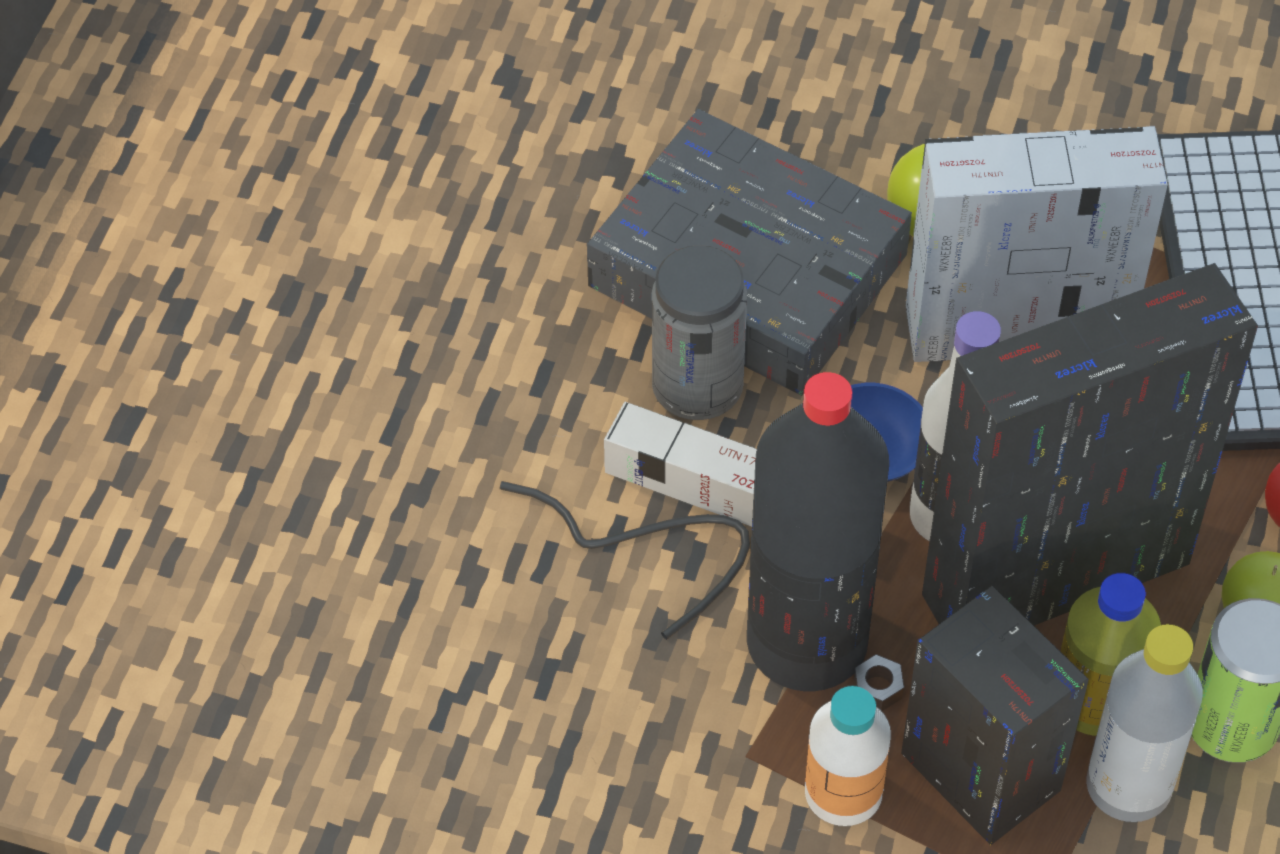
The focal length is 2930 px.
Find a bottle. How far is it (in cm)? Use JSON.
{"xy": [815, 539], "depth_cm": 191.9}
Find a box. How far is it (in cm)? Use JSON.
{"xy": [992, 714], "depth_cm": 189.6}
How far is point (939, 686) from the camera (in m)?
1.940
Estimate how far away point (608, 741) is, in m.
2.069
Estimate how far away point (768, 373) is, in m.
2.237
